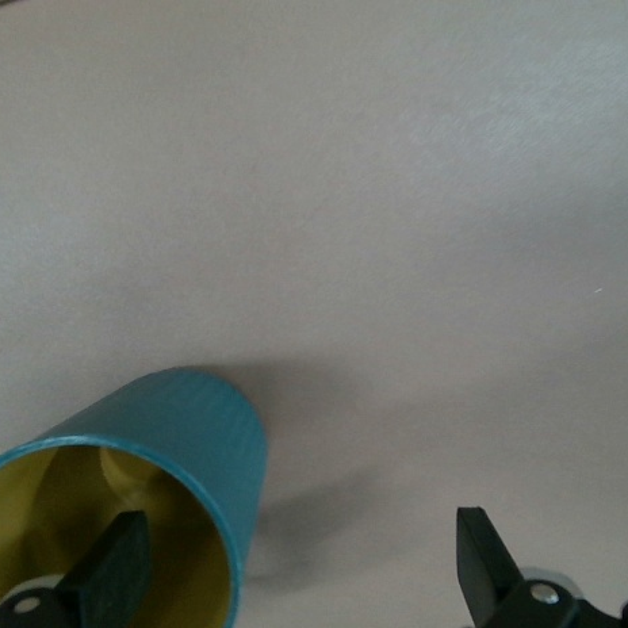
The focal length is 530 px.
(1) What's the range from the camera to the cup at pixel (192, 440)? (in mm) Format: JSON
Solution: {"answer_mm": 153}
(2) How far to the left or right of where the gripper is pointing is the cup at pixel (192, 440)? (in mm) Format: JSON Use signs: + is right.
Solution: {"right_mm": -32}
